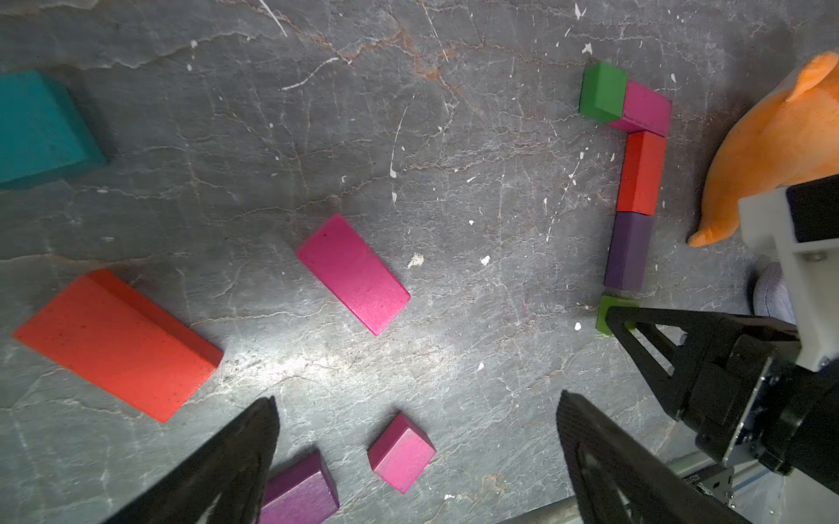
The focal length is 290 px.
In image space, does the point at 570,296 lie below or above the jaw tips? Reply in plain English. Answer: The point at 570,296 appears above the jaw tips in the shot.
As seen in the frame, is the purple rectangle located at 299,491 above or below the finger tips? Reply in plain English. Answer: In the frame, the purple rectangle located at 299,491 is below the finger tips.
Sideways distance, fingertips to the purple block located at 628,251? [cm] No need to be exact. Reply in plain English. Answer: The left-right offset of the purple block located at 628,251 with respect to the end effector is 17 centimeters right.
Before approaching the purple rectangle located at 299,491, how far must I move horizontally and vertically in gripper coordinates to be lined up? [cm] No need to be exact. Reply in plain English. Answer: To line the gripper up with the purple rectangle located at 299,491 in its own frame, it should move 6 centimeters left and 9 centimeters down.
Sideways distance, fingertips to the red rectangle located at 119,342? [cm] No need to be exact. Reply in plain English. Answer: The left-right offset of the red rectangle located at 119,342 with respect to the end effector is 12 centimeters left.
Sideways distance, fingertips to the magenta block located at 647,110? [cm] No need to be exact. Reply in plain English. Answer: The left-right offset of the magenta block located at 647,110 with respect to the end effector is 18 centimeters right.
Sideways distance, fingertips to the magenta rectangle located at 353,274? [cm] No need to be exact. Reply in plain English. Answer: The left-right offset of the magenta rectangle located at 353,274 with respect to the end effector is 3 centimeters left.
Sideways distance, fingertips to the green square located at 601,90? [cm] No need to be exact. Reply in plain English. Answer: The left-right offset of the green square located at 601,90 with respect to the end effector is 13 centimeters right.
